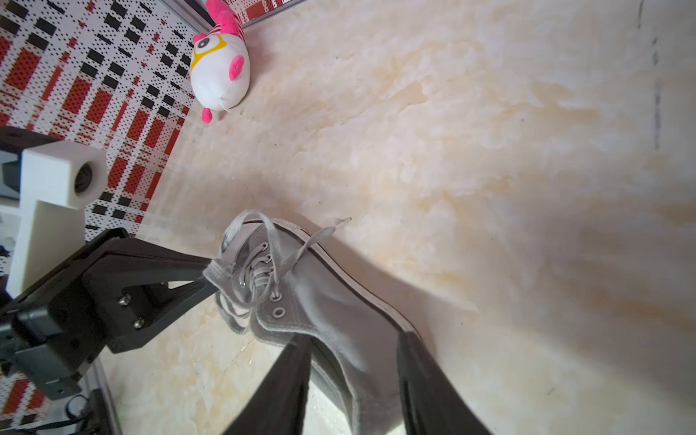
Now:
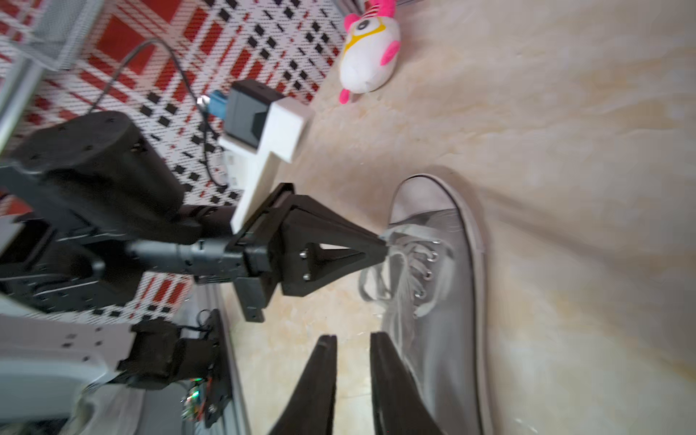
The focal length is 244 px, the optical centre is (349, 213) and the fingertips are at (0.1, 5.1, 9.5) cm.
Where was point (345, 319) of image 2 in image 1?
[229, 340]
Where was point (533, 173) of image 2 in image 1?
[354, 154]
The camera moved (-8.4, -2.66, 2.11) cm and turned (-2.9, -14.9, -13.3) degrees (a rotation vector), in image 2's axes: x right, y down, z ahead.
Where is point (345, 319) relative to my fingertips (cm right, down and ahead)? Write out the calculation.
Match in image 1: (229, 340)
Lens distortion: small
With the camera's turn undone = (229, 340) rotated by (2.9, 14.9, 13.3) degrees = (281, 293)
Disparity in x = 281 − 345 = -64 px
Pixels from centre = 281 − 349 = -68 px
Depth = (focal length × move right − pixels from centre × move ahead) / disparity = (244 × (-8.4) − (-68) × 2.11) / (-64) = (-2049.6 − (-143.48)) / (-64) = -1906.12 / (-64) = 29.8 cm
Right of the camera ≈ -0.5 cm
Down from the camera ≈ 12.1 cm
Offset = (right, down, depth) − fingertips = (-0.5, 12.1, 29.8) − (0.1, 5.1, 9.5) = (-0.6, 7.0, 20.3) cm
Between the fingers? no
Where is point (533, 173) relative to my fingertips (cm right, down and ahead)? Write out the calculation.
Match in image 1: (354, 154)
Lens distortion: small
With the camera's turn undone = (354, 154) rotated by (2.9, 14.9, 13.3) degrees = (435, 148)
Disparity in x = 435 − 533 = -98 px
Pixels from centre = 435 − 349 = 86 px
Depth = (focal length × move right − pixels from centre × move ahead) / disparity = (244 × (-8.4) − 86 × 2.11) / (-98) = (-2049.6 − 181.46) / (-98) = -2231.06 / (-98) = 22.8 cm
Right of the camera ≈ 17.2 cm
Down from the camera ≈ -3.5 cm
Offset = (right, down, depth) − fingertips = (17.2, -3.5, 22.8) − (0.1, 5.1, 9.5) = (17.1, -8.6, 13.3) cm
Between the fingers? no
